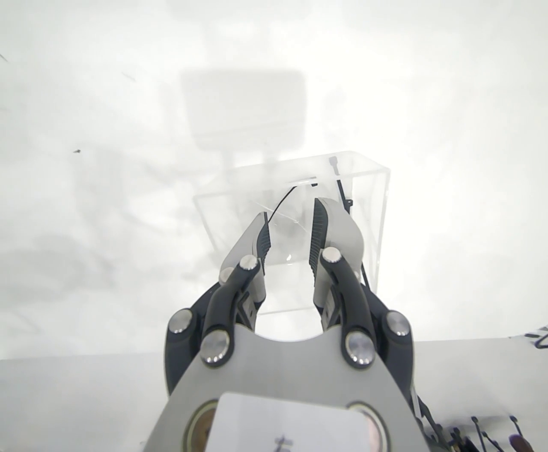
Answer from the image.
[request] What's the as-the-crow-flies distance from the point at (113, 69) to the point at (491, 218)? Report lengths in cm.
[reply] About 27.2 centimetres.
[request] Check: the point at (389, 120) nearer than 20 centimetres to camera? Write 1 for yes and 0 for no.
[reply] 1
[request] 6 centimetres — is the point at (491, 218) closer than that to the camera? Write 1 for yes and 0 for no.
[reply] 0
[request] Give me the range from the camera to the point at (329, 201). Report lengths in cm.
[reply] That's 10.9 centimetres.
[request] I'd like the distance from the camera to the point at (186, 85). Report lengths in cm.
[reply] Estimated at 10.5 centimetres.
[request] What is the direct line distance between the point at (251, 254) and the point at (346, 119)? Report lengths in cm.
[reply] It's about 9.6 centimetres.
